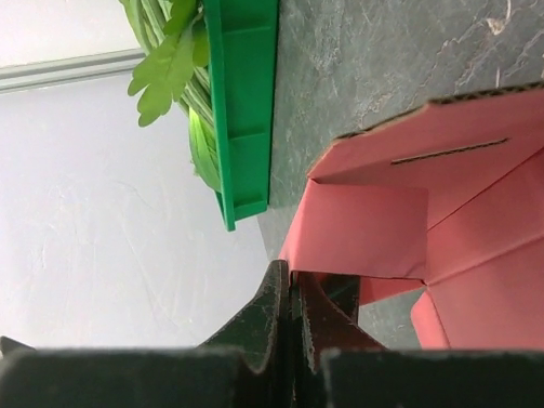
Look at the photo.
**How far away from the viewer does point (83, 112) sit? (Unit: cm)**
74.8 centimeters.

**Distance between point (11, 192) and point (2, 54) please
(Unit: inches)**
My estimate is 8.3 inches.

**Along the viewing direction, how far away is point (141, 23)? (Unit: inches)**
Its depth is about 16.0 inches.

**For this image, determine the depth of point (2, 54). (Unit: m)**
Estimated at 0.672 meters.

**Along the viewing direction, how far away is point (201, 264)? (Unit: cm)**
Approximately 73.7 centimeters.

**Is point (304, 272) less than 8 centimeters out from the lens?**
No

